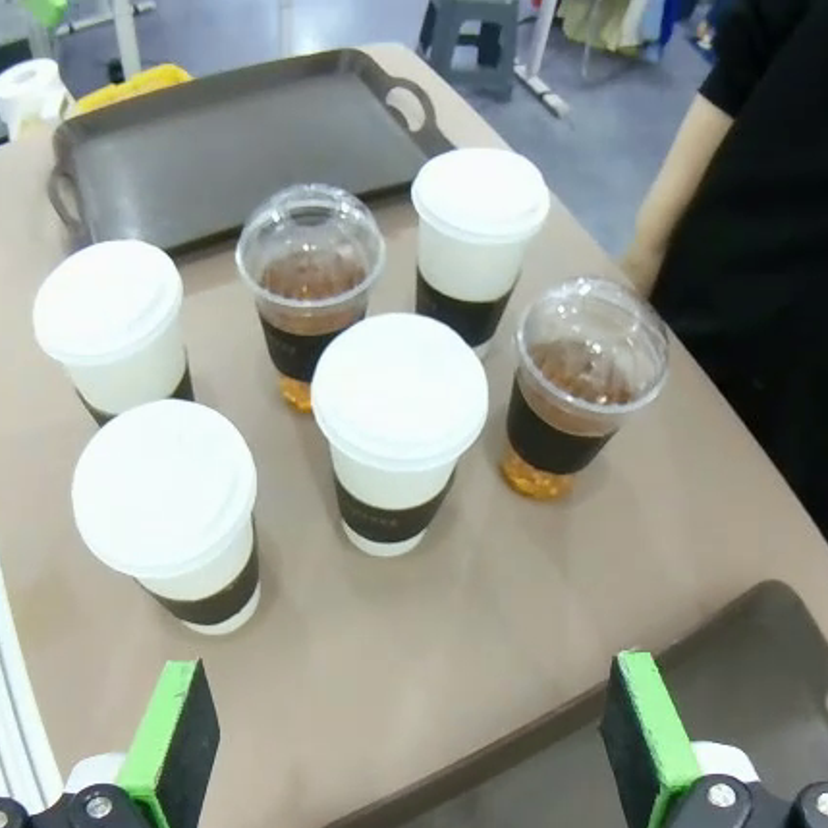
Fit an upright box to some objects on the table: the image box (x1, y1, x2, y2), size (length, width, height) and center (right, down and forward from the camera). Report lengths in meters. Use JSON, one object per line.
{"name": "clear plastic cup", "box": [502, 278, 668, 500], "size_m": [0.083, 0.068, 0.174], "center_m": [0.096, -0.001, 0.444]}

